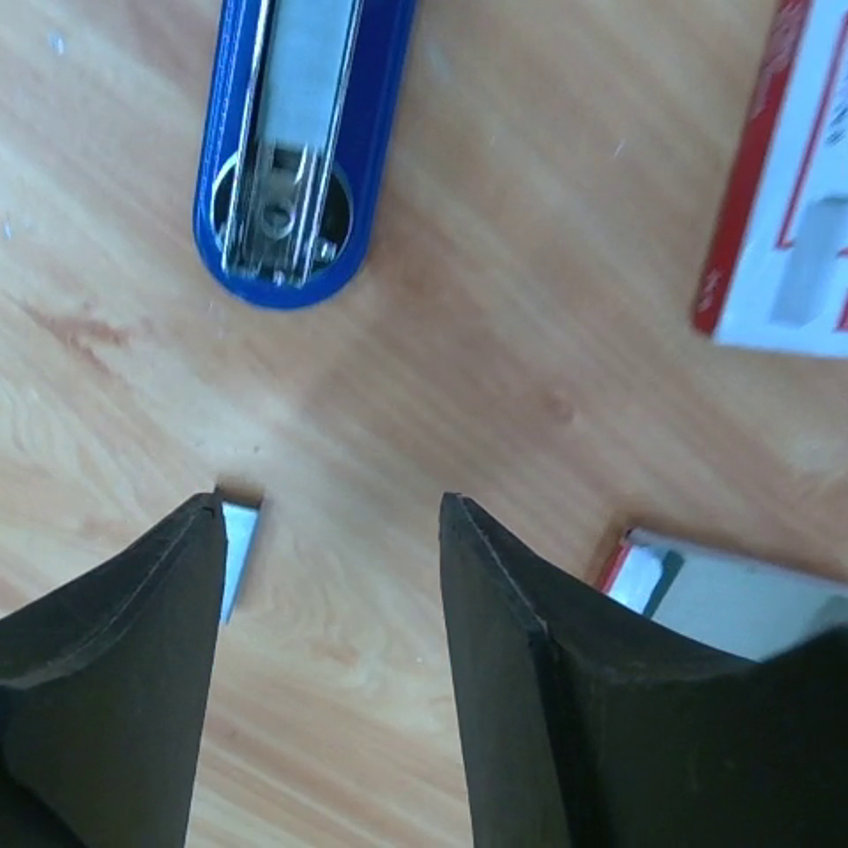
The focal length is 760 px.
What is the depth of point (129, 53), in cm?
14.9
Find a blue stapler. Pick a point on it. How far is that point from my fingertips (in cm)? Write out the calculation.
Where the fingertips would meet: pixel (300, 511), depth ≈ 14.9 cm
Blue stapler: pixel (310, 53), depth ≈ 13.3 cm
Forward = object depth - fingertip depth = 13.3 - 14.9 = -1.6 cm
Right of the fingertips ≈ 0.2 cm
Down from the fingertips ≈ -8.2 cm
Total distance = sqrt(forward^2 + right^2 + down^2) = sqrt((-1.6)^2 + 0.2^2 + (-8.2)^2) = 8.4 cm
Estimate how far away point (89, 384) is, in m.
0.178
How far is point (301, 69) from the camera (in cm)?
13.4
